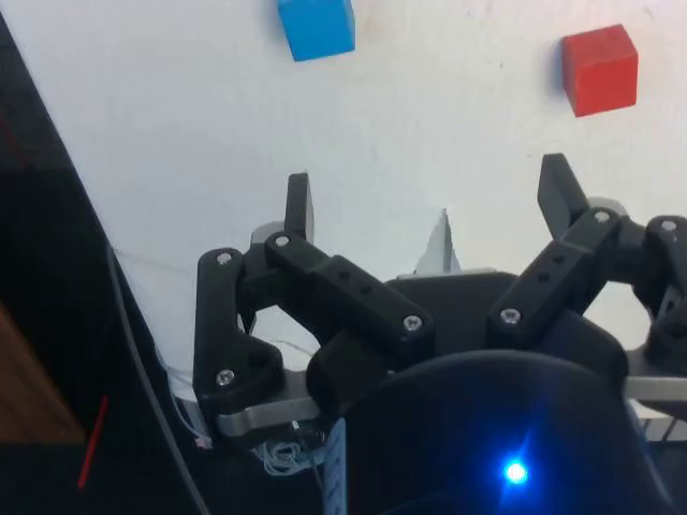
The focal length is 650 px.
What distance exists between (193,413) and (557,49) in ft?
2.406

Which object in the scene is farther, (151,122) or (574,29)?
(151,122)

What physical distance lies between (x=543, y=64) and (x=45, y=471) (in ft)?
3.315

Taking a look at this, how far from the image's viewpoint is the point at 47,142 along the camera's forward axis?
5.198 ft

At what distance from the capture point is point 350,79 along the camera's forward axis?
1.917 feet

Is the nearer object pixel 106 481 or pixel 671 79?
pixel 671 79

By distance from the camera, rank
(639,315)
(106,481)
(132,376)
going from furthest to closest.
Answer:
(132,376) > (106,481) > (639,315)

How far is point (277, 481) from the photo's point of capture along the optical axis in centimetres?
106.7

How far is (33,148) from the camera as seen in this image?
1.600 meters

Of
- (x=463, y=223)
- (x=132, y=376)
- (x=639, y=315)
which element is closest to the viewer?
(x=463, y=223)

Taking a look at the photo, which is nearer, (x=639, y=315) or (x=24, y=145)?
(x=639, y=315)

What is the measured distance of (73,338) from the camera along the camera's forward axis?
125.4 cm

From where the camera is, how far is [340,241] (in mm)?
729

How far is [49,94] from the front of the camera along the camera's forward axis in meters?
0.602

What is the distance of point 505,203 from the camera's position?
68.4cm

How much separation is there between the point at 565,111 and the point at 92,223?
1.162 m

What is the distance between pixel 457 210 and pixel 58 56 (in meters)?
0.407

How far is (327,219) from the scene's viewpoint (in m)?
0.706

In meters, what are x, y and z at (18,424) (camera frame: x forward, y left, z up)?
(1.092, 0.542, -0.258)

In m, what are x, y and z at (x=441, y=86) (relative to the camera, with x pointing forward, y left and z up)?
(0.587, -0.086, 0.164)

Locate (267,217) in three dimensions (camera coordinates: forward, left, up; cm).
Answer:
(70.5, 8.4, 5.6)

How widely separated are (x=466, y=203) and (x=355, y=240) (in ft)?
0.421

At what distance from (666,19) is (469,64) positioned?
0.161 metres
